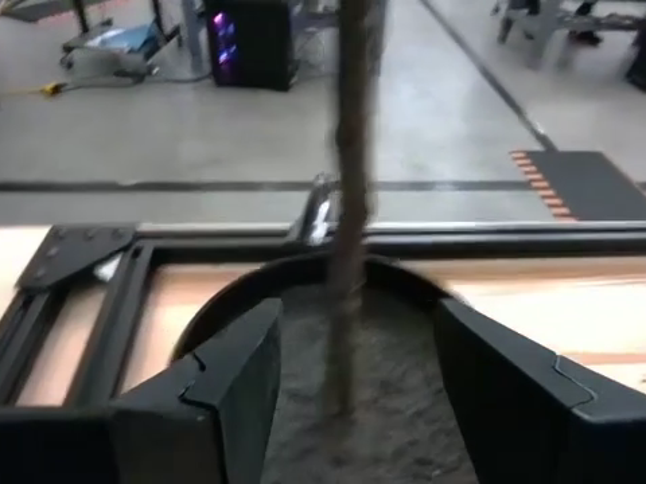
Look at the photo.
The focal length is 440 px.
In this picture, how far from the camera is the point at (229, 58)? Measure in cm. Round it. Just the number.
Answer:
258
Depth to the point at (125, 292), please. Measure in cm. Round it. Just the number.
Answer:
28
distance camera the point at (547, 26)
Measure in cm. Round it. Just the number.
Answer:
291
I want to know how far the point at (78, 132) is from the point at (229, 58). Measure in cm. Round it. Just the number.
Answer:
95
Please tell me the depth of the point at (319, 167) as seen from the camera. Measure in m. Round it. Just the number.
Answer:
2.00
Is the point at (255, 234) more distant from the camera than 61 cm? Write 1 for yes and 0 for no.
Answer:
0
